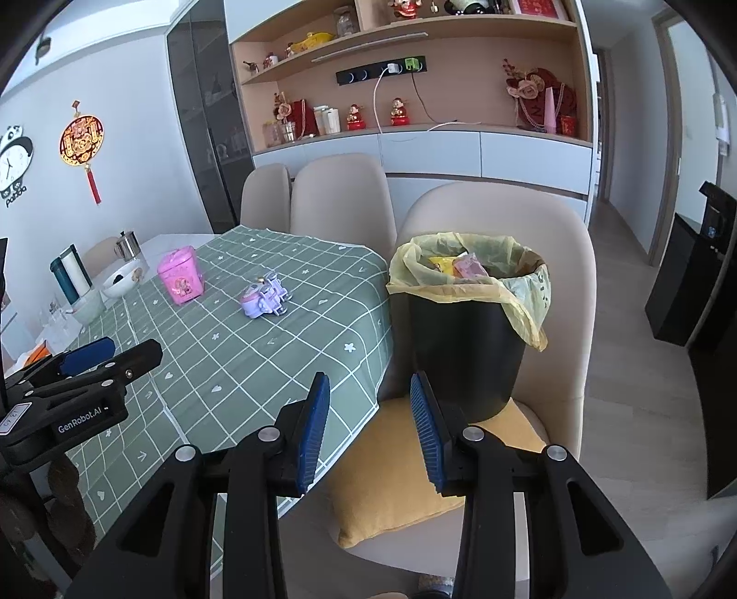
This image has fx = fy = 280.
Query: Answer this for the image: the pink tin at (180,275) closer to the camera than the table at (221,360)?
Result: Nope.
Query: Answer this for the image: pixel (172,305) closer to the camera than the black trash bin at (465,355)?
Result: Nope.
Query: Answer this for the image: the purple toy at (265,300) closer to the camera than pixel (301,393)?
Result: Nope.
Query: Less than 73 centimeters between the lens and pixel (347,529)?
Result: Yep.
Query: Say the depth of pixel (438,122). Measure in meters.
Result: 1.080 meters.
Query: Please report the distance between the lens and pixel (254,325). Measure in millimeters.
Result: 402 millimeters.
